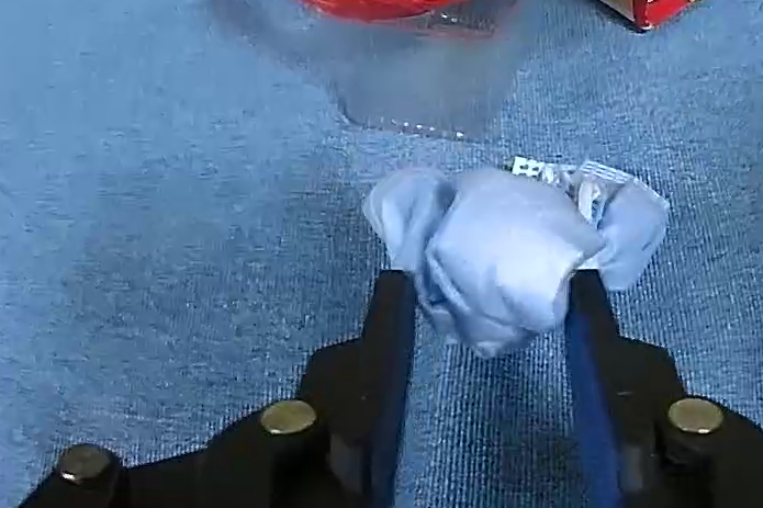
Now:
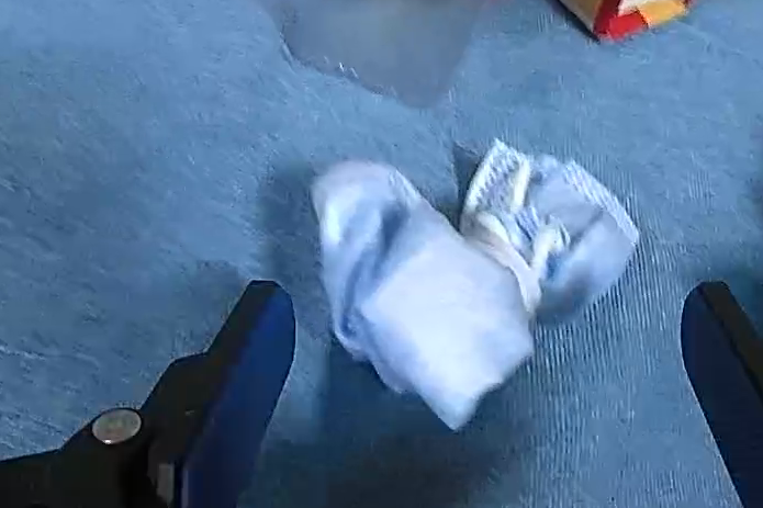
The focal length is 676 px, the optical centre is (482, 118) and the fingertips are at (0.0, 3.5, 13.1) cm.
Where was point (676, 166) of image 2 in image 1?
[736, 133]
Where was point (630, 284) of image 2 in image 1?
[695, 261]
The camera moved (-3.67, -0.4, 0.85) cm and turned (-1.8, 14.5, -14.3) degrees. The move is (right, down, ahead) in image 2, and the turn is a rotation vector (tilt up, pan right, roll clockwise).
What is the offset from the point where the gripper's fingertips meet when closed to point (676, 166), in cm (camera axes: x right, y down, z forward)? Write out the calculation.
Match in image 1: (736, 133)
Lens distortion: small
With the camera's turn undone = (736, 133) rotated by (1.8, -14.5, 14.3) degrees = (547, 150)
Shift in x = 547 − 676 = -129 px
Pixels from centre = 547 − 482 = 65 px
Depth = (focal length × move right − pixels from centre × move ahead) / shift = (676 × (-3.67) − 65 × 0.85) / (-129) = (-2480.92 − 55.25) / (-129) = -2536.17 / (-129) = 19.7 cm
Right of the camera = (x − centre x) × depth / focal length = (676 − 482) × 19.7 / 676 = 5.7 cm
Down from the camera = (y − centre y) × depth / focal length = (166 − 118) × 19.7 / 676 = 1.4 cm
From the fingertips = (right, down, depth) − fingertips = (5.7, 1.4, 19.7) − (0.0, 3.5, 13.1) = (5.7, -2.1, 6.6) cm
Between the fingers? no
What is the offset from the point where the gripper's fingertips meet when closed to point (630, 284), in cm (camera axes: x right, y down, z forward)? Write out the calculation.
Match in image 1: (695, 261)
Lens distortion: small
With the camera's turn undone = (695, 261) rotated by (1.8, -14.5, 14.3) degrees = (481, 259)
Shift in x = 481 − 630 = -149 px
Pixels from centre = 481 − 482 = -1 px
Depth = (focal length × move right − pixels from centre × move ahead) / shift = (676 × (-3.67) − (-1) × 0.85) / (-149) = (-2480.92 − (-0.85)) / (-149) = -2480.07 / (-149) = 16.6 cm
Right of the camera ≈ 3.8 cm
Down from the camera ≈ 4.3 cm
From the fingertips = (right, down, depth) − fingertips = (3.8, 4.3, 16.6) − (0.0, 3.5, 13.1) = (3.8, 0.8, 3.5) cm
Between the fingers? no
